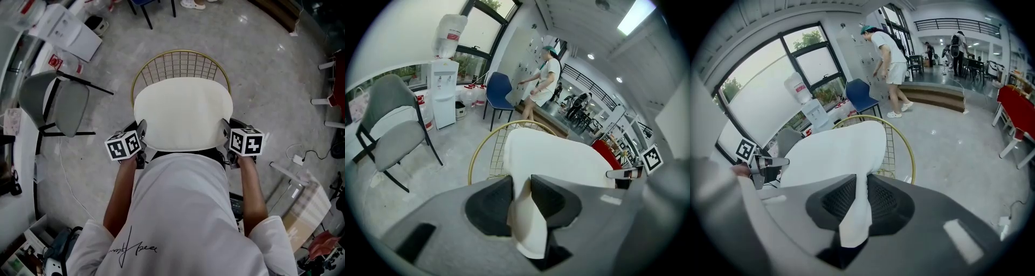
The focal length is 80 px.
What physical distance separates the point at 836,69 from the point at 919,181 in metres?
2.545

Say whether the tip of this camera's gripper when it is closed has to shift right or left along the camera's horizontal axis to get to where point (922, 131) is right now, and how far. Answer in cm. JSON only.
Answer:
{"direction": "right", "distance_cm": 86.8}

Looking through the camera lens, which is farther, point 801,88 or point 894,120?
point 894,120

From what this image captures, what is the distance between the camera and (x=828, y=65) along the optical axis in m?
1.436

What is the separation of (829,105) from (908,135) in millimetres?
1883

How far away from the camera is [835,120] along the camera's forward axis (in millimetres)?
1734

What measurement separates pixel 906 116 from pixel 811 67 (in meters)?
2.175

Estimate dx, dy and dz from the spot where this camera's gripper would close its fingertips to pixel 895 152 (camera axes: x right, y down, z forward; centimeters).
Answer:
(41.9, 16.5, 87.6)

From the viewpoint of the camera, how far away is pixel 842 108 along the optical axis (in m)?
1.573

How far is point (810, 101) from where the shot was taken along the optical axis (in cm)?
106.2

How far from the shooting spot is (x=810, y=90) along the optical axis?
4.701 ft

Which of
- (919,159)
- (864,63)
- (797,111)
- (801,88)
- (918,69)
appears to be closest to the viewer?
(919,159)

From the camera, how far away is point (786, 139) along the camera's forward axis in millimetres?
870

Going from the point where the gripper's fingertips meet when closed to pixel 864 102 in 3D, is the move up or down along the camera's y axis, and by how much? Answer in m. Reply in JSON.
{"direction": "up", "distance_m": 0.610}

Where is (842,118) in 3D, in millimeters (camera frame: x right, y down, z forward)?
(-412, -339, 1649)

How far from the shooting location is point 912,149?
0.913 m

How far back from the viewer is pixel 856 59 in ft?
3.974

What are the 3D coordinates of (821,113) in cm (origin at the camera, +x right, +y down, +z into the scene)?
(-65.8, -34.1, 121.3)

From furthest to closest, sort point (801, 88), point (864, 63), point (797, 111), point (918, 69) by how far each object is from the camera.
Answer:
point (918, 69), point (797, 111), point (864, 63), point (801, 88)

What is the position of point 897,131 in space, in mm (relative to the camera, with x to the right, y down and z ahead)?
(147, -16, 324)

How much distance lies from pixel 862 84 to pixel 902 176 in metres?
1.502

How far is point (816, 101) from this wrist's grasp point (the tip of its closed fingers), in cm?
133.5

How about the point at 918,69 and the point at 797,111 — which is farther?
the point at 918,69

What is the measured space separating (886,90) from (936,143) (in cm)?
168.8

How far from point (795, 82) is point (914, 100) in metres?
2.239

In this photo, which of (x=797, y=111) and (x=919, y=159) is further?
(x=797, y=111)

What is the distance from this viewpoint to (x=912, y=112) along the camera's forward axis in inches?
54.56
